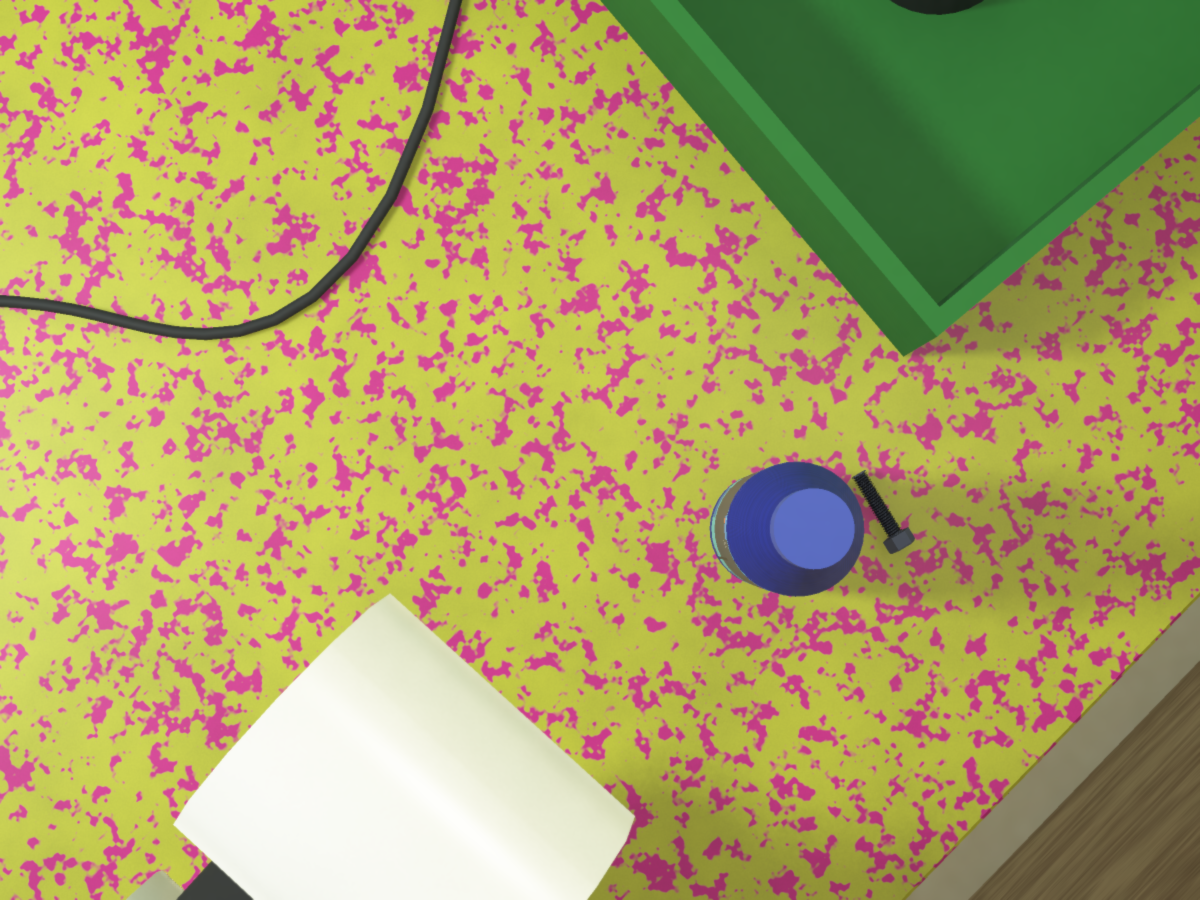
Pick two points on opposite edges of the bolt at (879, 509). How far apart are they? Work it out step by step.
Physical span ~ 4.1 cm
Opposite edges: (858, 473), (903, 548)
Apparent span = sqrt((903 - 858)**2 + (548 - 473)**2) = 87 px
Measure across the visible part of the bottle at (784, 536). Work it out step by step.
Physical span ~ 5.3 cm
Opposite edges: (768, 590), (807, 463)
Apparent span = sqrt((807 - 768)**2 + (590 - 463)**2) = 133 px
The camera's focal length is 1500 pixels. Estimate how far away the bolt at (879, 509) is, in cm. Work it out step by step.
Distance = focal length * physical span / apparent span = 1500 * 4.1 / 87 = 70.7 cm
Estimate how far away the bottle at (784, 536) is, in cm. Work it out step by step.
Distance = focal length * physical span / apparent span = 1500 * 5.3 / 133 = 59.8 cm
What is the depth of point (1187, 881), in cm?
123.5
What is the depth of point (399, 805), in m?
0.30
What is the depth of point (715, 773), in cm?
71.7
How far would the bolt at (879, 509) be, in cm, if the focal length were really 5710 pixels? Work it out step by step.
Distance = focal length * physical span / apparent span = 5710 * 4.1 / 87 = 269.1 cm
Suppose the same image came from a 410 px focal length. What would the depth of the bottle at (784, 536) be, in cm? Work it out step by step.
Distance = focal length * physical span / apparent span = 410 * 5.3 / 133 = 16.3 cm
